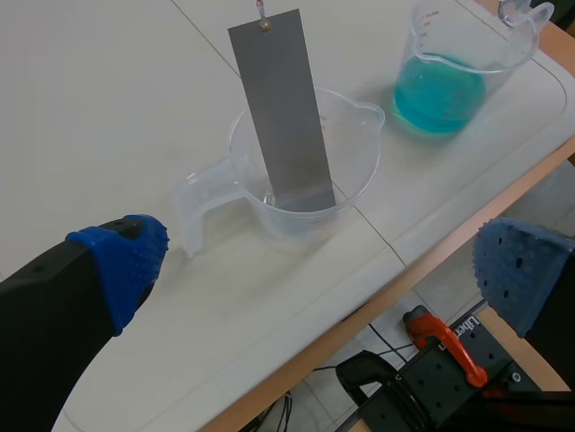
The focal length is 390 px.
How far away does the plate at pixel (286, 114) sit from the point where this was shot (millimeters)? 259 mm.
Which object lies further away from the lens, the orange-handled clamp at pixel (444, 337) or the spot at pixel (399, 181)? The orange-handled clamp at pixel (444, 337).
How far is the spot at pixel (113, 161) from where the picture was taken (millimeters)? 325 mm.
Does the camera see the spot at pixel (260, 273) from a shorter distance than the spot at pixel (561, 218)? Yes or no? Yes.
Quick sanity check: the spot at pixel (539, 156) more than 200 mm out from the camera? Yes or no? Yes.
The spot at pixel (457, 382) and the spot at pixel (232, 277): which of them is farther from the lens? The spot at pixel (457, 382).
